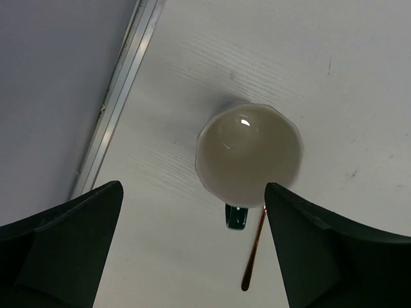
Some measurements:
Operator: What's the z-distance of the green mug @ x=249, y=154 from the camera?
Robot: 19.7 cm
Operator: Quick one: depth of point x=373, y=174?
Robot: 30.4 cm
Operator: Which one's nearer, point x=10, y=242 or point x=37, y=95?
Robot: point x=10, y=242
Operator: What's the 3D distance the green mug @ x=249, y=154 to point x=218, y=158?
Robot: 2.5 cm
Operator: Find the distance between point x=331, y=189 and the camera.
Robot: 31.2 cm
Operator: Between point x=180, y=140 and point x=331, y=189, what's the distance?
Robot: 19.7 cm
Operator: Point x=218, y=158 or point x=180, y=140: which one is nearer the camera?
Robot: point x=218, y=158
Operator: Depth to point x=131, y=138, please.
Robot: 30.8 cm
